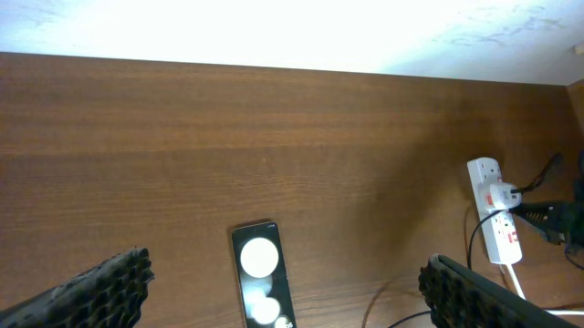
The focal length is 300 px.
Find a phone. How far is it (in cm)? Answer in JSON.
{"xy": [265, 290], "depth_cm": 42.6}
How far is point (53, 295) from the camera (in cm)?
6.4
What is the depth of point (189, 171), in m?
0.440
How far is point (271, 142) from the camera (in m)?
0.491
